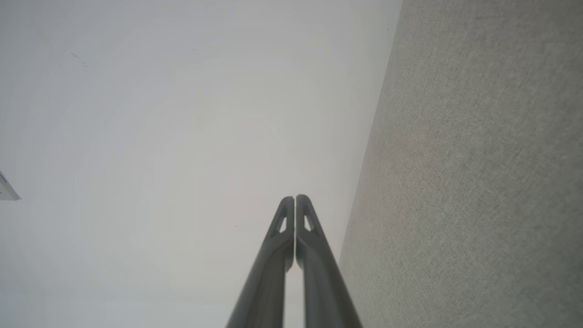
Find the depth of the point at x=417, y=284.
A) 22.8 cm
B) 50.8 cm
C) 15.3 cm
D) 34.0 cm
A
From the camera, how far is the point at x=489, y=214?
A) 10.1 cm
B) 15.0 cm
B
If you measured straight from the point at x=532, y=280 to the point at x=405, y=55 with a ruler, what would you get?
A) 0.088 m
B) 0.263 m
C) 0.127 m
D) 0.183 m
B
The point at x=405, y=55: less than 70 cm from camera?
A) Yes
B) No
A
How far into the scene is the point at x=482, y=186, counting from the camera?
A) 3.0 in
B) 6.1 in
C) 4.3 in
B
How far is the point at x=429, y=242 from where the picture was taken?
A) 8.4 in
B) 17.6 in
A
